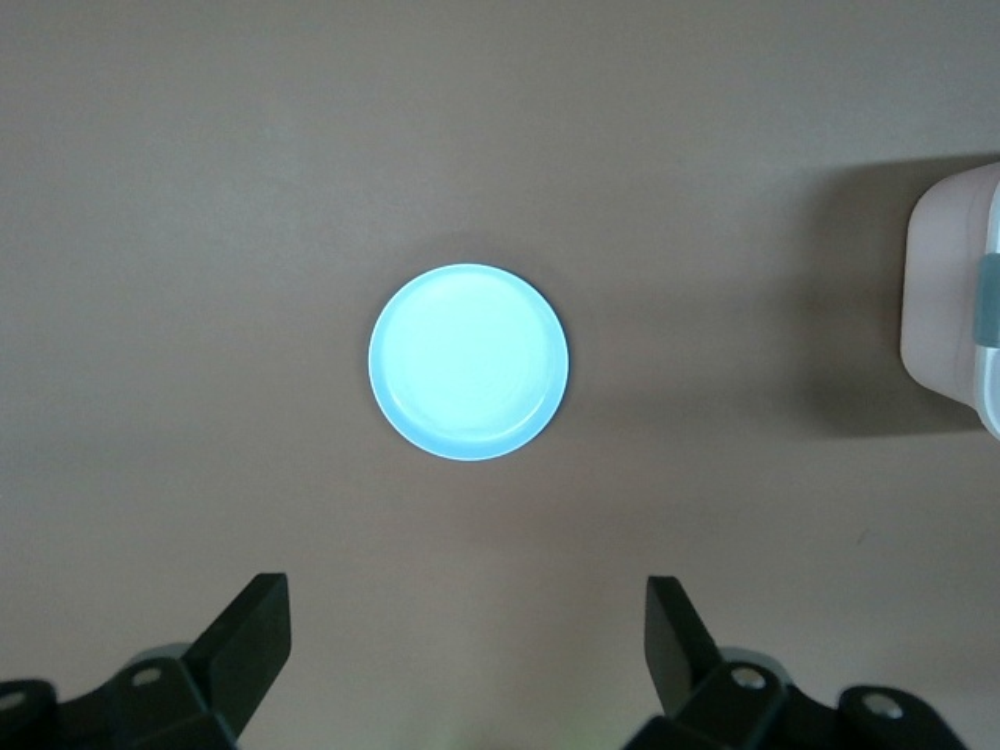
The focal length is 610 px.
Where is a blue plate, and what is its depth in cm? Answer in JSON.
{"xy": [466, 355], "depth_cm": 57.8}
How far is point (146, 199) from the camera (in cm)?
55.2
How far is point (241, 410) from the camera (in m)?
0.59
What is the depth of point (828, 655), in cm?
64.6
